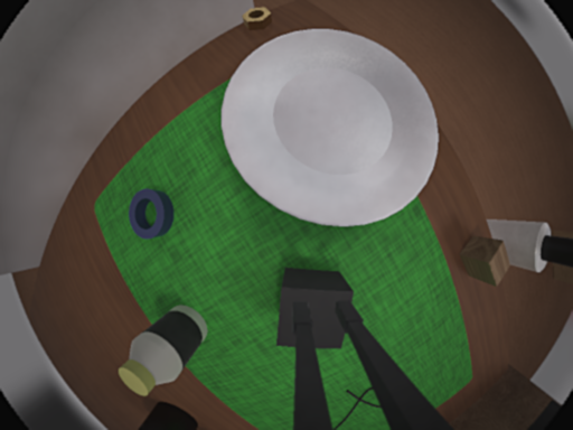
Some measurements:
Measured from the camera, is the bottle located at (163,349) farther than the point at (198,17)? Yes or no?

no

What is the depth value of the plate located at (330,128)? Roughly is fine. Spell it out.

one hundred eighty-five millimetres

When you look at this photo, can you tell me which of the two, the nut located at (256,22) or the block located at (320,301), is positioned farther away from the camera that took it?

the nut

